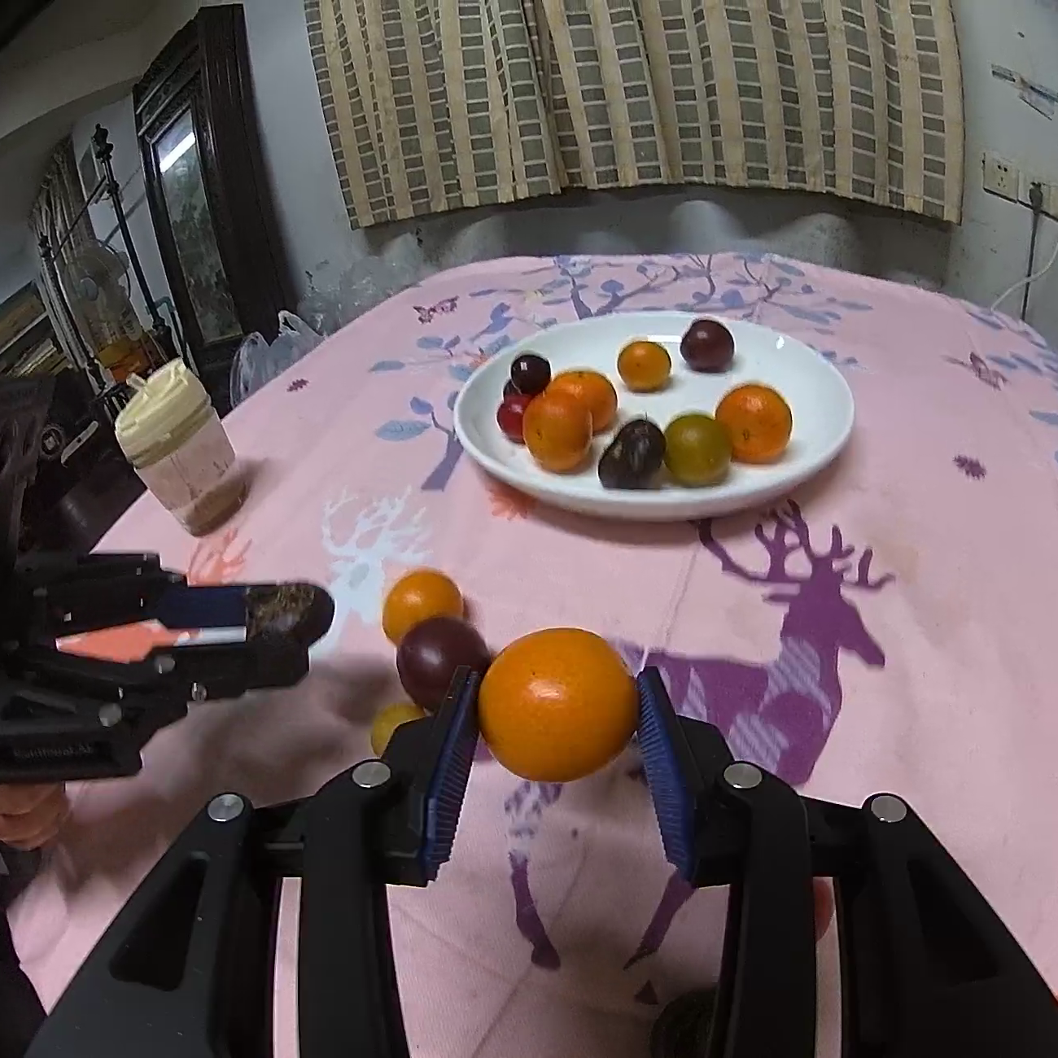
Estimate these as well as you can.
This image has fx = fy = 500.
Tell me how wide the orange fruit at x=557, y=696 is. 4 centimeters
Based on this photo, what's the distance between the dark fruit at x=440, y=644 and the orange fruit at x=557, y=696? 9 centimeters
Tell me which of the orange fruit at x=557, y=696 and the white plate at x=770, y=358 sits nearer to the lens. The orange fruit
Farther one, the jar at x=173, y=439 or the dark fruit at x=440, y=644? The jar
